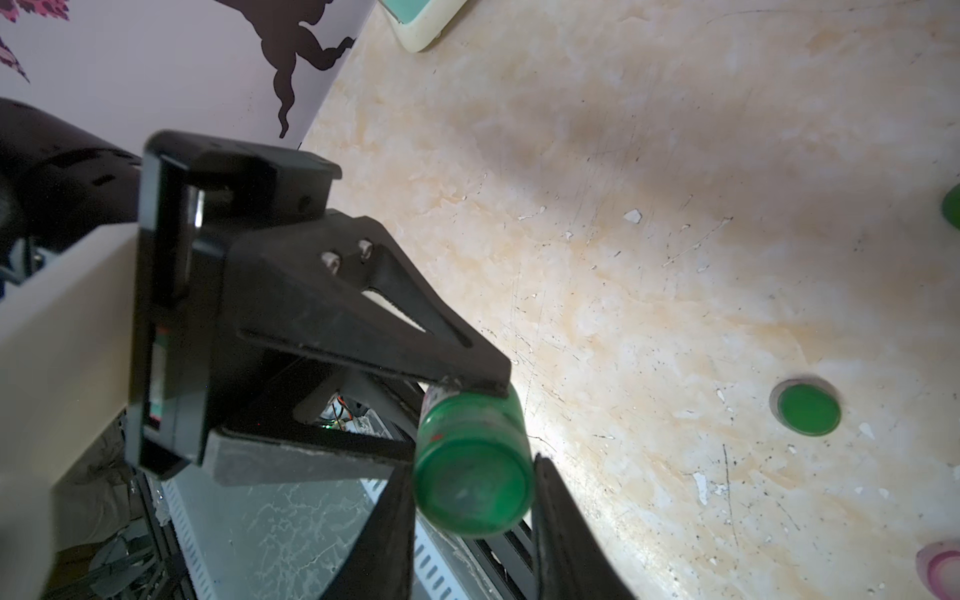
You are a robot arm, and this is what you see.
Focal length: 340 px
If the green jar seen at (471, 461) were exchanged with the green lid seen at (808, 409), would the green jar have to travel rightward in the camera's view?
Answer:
yes
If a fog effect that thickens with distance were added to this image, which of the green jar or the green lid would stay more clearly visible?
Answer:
the green jar
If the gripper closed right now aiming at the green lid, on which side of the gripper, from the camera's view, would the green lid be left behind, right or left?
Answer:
right
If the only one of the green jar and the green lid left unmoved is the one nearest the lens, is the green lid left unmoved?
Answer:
no
